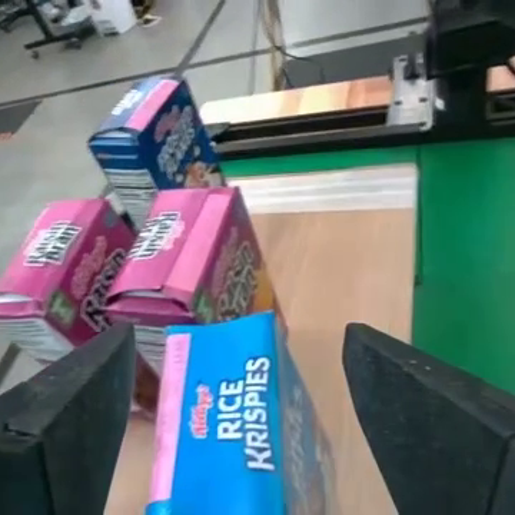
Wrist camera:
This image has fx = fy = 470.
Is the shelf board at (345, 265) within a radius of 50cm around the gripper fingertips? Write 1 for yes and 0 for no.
1
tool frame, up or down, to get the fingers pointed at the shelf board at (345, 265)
down
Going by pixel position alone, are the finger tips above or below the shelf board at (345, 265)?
below
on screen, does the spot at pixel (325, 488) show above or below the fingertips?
below
